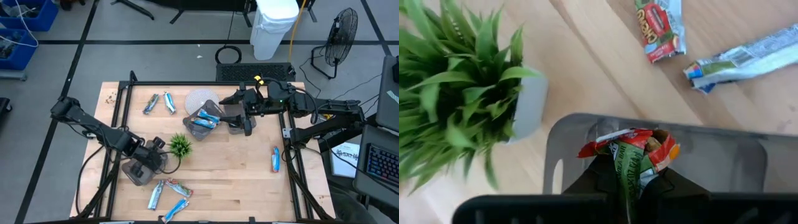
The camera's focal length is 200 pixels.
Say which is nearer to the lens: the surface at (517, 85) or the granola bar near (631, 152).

granola bar near (631, 152)

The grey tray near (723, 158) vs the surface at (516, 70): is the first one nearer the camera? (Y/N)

N

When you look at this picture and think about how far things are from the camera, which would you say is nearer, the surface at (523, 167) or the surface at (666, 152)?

surface at (666, 152)

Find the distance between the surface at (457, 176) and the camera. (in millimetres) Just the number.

251

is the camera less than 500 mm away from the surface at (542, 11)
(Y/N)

Y

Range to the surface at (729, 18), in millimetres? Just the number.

191

